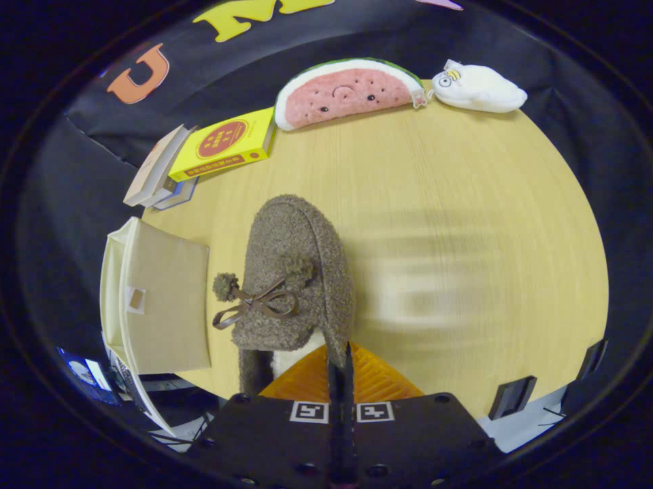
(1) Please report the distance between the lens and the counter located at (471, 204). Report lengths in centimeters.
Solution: 25.0 cm.
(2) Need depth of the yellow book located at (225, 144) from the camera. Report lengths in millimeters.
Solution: 400 mm.
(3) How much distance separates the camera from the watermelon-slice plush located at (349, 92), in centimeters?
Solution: 29.7 cm.
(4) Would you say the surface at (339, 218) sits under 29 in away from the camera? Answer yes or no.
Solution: Yes.
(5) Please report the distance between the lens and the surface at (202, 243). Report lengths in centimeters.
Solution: 39.5 cm.
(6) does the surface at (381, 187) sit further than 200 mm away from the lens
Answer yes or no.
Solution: Yes.
